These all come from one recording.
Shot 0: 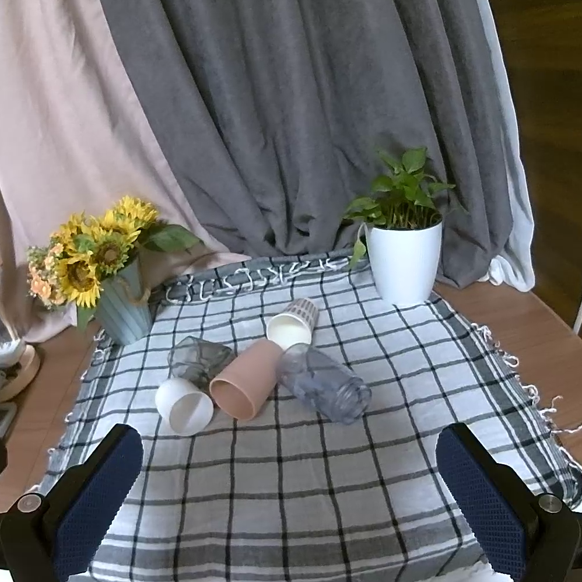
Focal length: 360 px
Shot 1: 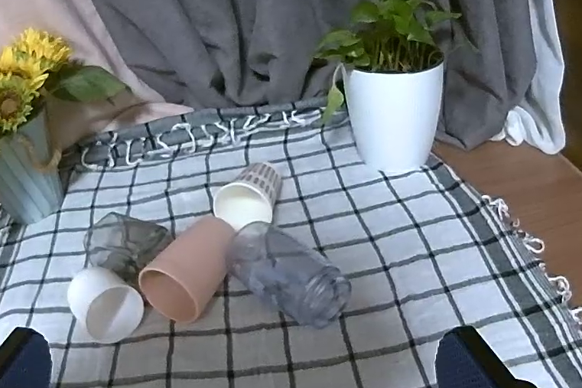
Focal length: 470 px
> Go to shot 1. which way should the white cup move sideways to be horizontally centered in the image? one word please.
right
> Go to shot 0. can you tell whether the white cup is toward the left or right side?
left
